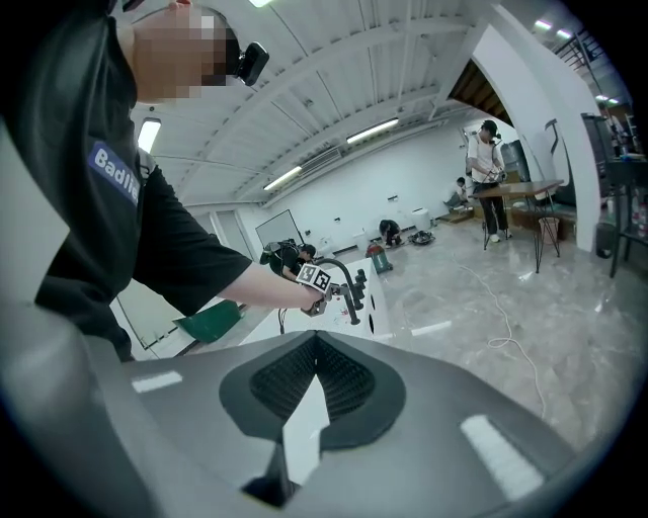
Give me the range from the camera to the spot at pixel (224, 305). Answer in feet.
8.6 feet
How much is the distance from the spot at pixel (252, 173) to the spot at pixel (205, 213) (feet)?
5.5 feet
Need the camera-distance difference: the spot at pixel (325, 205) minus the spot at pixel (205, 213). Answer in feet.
4.6 feet
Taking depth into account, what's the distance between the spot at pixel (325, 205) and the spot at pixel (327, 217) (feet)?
1.2 feet
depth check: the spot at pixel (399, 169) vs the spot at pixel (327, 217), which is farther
the spot at pixel (327, 217)
